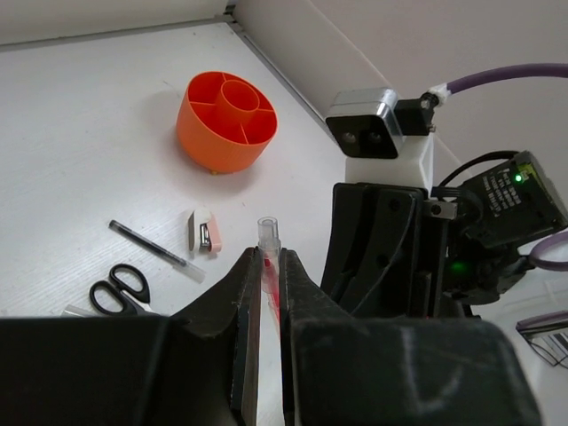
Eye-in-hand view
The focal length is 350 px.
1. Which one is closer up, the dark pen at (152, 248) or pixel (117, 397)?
I'd say pixel (117, 397).
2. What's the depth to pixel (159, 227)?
Close to 19.0 in.
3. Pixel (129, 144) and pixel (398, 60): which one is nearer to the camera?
Pretty sure it's pixel (129, 144).
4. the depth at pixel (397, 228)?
Somewhere near 7.8 in.
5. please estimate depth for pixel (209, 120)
Roughly 20.7 in.
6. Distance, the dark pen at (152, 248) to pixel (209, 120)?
8.2 in or so.
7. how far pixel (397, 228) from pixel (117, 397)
Roughly 7.3 in in a straight line.
